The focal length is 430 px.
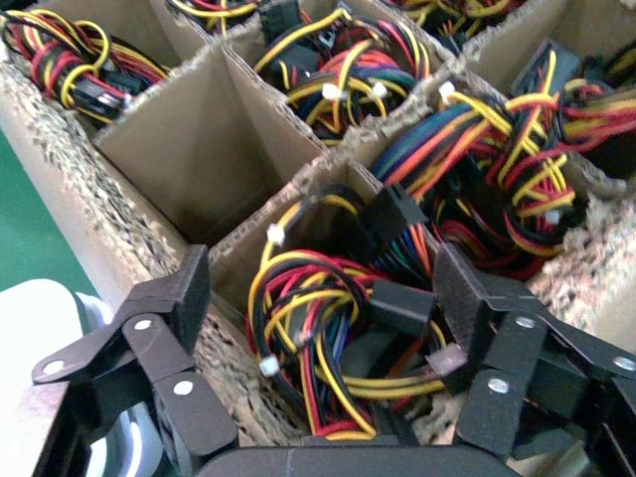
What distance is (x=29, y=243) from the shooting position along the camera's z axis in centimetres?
106.3

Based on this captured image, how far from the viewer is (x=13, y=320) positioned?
902 millimetres

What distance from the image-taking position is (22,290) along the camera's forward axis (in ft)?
3.10

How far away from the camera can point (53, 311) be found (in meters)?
0.92

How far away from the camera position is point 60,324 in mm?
914

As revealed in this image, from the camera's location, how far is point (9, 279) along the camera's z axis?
3.373 ft

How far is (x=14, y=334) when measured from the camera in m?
0.89

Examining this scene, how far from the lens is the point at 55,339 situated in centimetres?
89.5

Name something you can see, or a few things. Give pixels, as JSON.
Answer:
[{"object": "power supply", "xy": [336, 328]}]
